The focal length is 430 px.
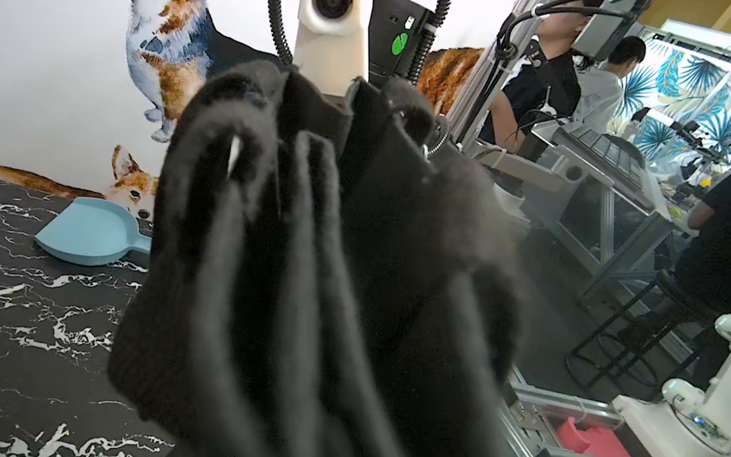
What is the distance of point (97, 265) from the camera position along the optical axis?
575 mm

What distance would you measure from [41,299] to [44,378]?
11.1 cm

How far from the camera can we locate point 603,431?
906 millimetres

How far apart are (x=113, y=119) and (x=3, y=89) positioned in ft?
0.562

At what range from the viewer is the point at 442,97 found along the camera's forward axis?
762mm

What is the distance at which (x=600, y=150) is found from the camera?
704 mm

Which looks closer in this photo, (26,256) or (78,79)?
(26,256)

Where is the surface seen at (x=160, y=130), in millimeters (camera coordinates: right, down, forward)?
(-353, -158, 674)

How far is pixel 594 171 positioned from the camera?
650 mm

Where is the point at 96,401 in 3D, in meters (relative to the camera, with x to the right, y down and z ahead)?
(-0.303, 0.183, 0.444)

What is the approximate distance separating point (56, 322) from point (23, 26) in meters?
0.417

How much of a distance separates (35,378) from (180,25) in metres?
0.489

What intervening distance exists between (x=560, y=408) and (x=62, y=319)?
838mm

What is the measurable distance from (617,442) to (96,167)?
104.5 cm

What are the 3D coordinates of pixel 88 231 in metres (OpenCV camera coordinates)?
(-0.432, 0.005, 0.598)

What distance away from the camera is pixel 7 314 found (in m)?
0.452

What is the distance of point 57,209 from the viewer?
61.3cm

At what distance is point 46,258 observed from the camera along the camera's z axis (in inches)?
21.09

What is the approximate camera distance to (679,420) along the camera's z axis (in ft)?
2.925
